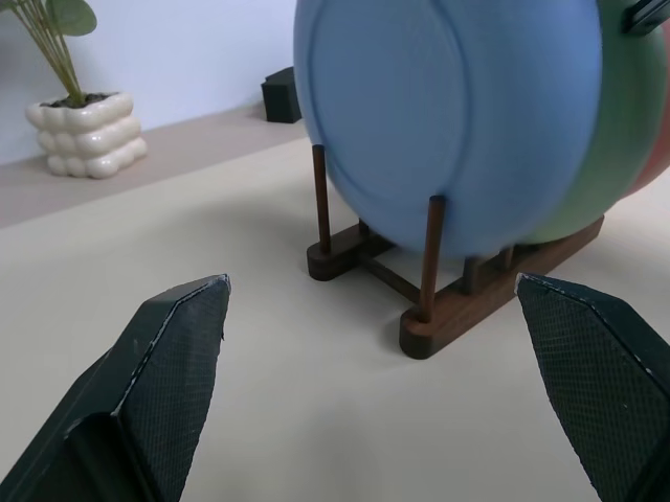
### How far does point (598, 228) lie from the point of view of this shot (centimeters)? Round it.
About 32 centimeters from the camera.

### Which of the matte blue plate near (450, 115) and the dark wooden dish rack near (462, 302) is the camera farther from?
The more distant is the dark wooden dish rack.

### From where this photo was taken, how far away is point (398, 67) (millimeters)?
Its depth is about 184 millimeters.

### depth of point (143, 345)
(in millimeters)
About 65 millimeters from the camera.

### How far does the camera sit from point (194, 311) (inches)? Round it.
Around 3 inches.

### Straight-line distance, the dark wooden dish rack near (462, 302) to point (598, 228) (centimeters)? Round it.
~16 centimeters

